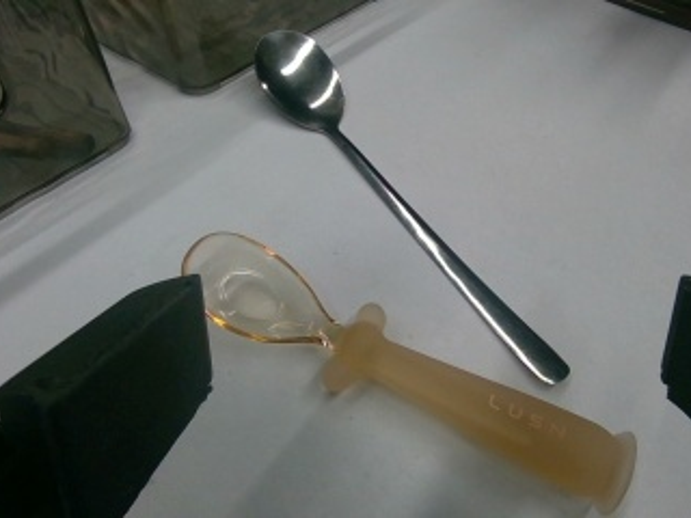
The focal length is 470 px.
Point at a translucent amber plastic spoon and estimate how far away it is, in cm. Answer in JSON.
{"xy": [264, 305], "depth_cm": 14.5}
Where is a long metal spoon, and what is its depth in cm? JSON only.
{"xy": [296, 70], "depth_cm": 19.7}
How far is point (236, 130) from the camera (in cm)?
19.5
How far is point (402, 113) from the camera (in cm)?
21.4
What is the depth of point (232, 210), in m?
0.168
